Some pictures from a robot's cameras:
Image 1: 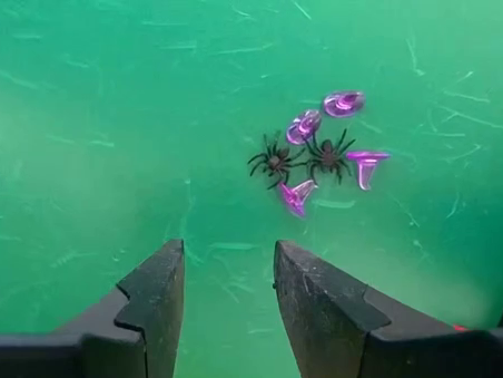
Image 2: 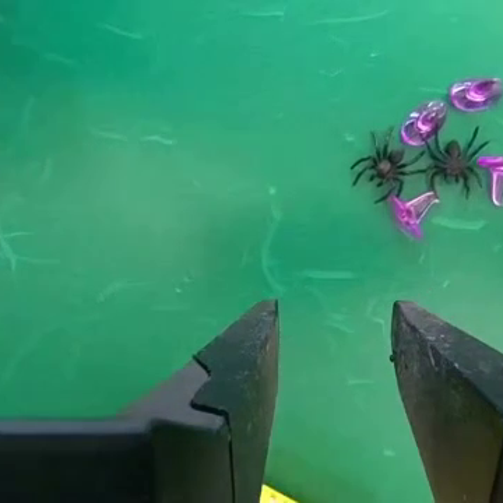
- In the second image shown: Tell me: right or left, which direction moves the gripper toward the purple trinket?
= right
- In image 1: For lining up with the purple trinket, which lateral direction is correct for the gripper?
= right
